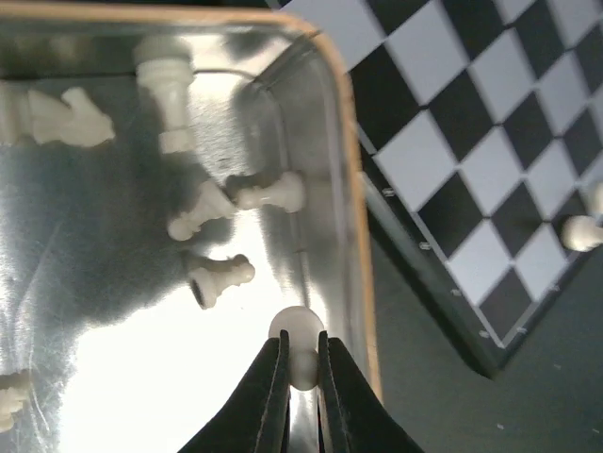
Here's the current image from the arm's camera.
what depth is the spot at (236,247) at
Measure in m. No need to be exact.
Its depth is about 0.14 m.
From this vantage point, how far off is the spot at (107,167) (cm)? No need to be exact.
Depth: 12 cm.
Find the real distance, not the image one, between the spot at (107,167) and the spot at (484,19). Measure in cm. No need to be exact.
Around 17 cm.
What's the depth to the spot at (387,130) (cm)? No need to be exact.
The spot at (387,130) sits about 15 cm away.
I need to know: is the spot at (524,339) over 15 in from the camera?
No
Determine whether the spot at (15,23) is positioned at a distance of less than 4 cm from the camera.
No
